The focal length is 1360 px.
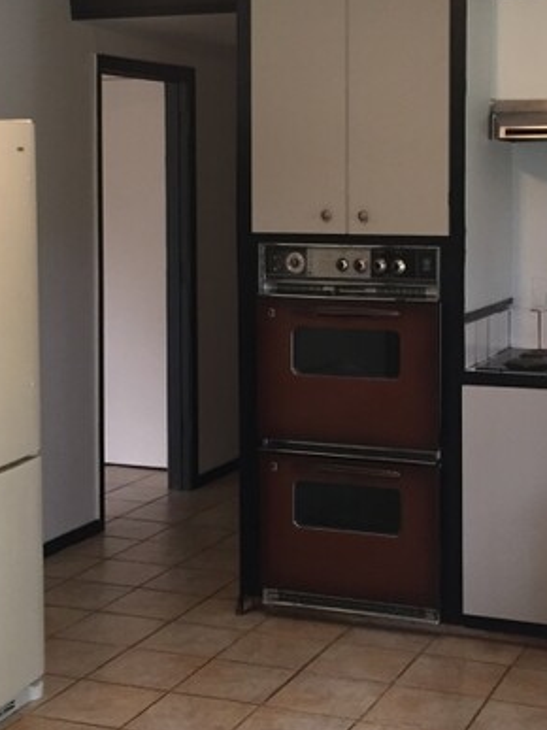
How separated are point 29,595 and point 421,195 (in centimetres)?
165

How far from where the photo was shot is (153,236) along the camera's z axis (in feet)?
21.0

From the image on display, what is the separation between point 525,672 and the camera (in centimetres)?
411

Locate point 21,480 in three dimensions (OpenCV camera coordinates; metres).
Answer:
(-0.69, 0.31, 3.81)

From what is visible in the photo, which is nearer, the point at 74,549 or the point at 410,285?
the point at 410,285

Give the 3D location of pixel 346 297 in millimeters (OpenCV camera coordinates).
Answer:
(233, -219, 4359)

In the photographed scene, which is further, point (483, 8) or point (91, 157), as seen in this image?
point (91, 157)

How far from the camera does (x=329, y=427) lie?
14.6 feet

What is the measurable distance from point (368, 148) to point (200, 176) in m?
2.08

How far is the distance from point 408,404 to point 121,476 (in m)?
2.64

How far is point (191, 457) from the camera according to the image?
6.35 metres

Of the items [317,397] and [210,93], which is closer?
[317,397]

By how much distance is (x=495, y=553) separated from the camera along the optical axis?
4303 mm

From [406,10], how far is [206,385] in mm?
2645

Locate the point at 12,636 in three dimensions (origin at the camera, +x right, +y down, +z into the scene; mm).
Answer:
(-705, 730, 3793)

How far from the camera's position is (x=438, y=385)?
4.28 meters

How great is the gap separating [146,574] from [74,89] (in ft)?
6.14

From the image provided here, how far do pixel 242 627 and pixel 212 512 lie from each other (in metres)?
1.50

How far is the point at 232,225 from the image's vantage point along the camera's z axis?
6601mm

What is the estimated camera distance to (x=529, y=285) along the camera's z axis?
185 inches

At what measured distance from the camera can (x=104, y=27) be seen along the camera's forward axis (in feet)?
17.7
